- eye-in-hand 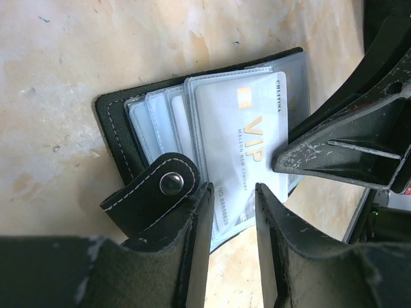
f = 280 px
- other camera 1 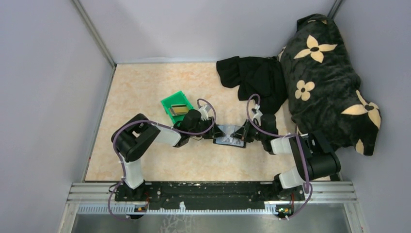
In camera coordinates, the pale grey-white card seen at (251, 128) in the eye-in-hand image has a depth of 15.4cm.
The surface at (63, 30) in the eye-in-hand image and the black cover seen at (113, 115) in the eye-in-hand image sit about 3.7cm from each other.
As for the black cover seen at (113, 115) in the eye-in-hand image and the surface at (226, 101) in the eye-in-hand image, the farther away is the surface at (226, 101) in the eye-in-hand image.
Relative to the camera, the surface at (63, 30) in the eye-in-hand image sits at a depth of 11.2cm.
